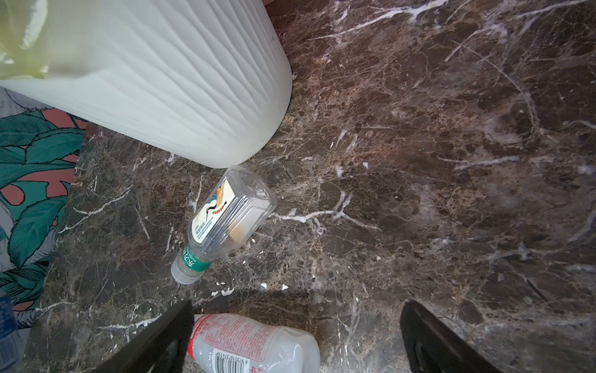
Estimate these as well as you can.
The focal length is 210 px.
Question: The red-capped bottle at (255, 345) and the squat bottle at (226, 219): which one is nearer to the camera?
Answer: The red-capped bottle is nearer.

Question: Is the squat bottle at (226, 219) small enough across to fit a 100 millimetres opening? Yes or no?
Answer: Yes

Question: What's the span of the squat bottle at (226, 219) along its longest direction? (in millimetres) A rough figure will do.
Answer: It comes to about 165 millimetres.

